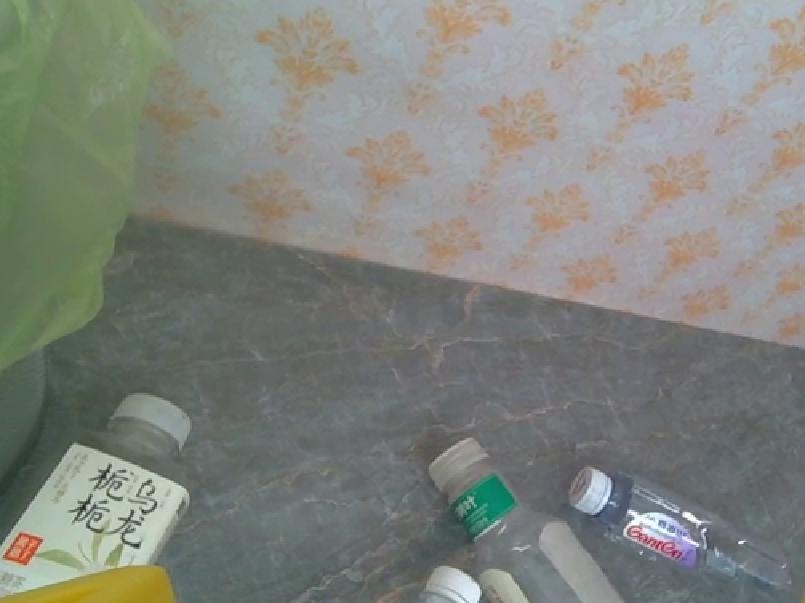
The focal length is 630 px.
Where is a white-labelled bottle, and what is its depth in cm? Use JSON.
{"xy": [96, 506], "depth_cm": 30.4}
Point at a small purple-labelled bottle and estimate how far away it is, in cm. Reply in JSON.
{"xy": [671, 527], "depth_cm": 45.2}
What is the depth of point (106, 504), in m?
0.306
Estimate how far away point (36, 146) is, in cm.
17.7
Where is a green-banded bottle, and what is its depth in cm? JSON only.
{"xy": [552, 597], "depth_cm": 38.0}
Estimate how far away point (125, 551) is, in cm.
30.1
